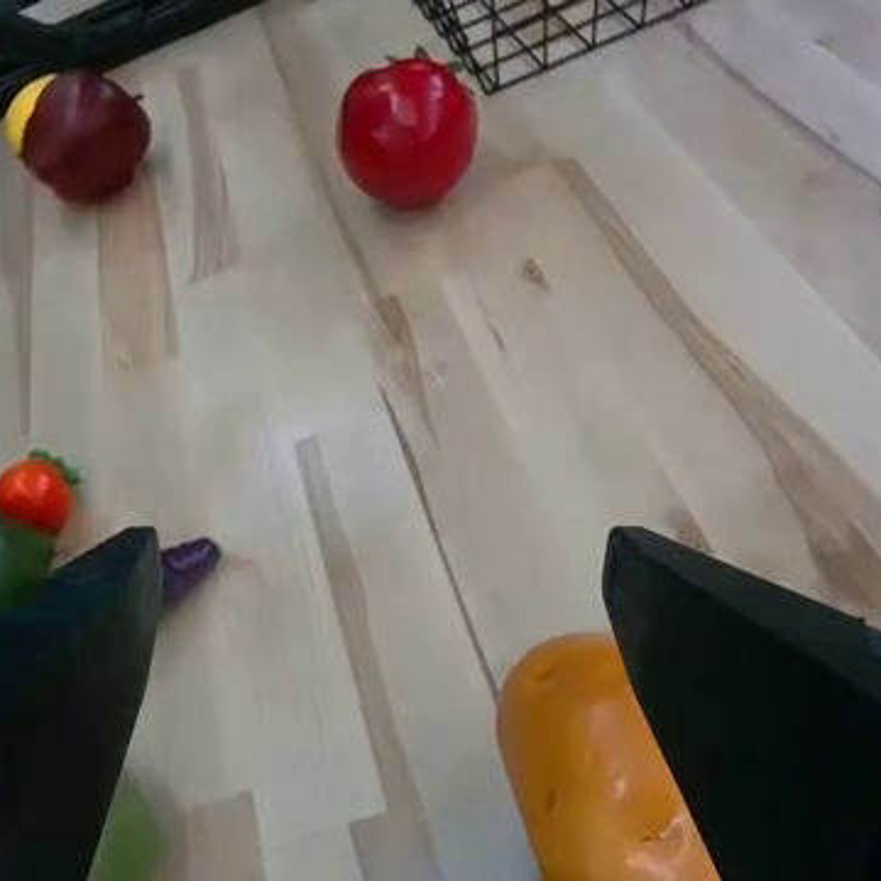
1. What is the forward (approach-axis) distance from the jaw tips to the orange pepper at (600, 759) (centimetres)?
Roughly 5.8 cm.
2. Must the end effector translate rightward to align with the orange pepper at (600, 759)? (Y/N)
Y
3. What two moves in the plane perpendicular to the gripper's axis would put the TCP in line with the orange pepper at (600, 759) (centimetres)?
Right: 5.6 cm; down: 8.7 cm.
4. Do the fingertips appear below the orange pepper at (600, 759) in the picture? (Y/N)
N.
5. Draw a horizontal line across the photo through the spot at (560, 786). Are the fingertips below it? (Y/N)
N.
